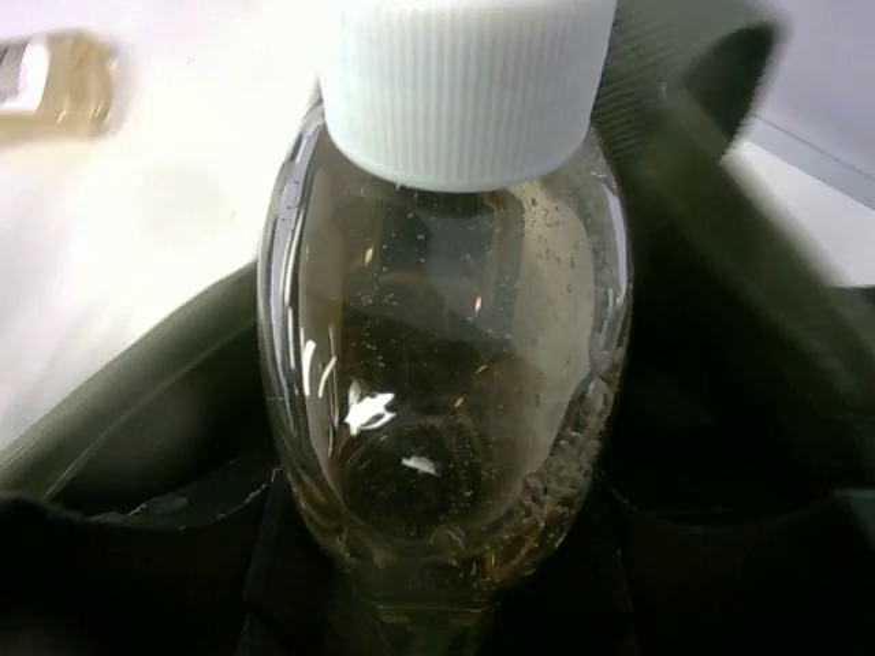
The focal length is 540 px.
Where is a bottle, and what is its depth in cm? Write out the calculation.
Location: (56, 74)
Opposite edges: (58, 32), (58, 135)
Span in pixels = 135 - 32 = 103 px
Physical span ≈ 8.7 cm
Depth = focal length * physical span / span in pixels = 540 * 8.7 / 103 = 45.6 cm
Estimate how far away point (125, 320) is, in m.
0.454
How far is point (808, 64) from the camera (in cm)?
37.5
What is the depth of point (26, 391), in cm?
46.1
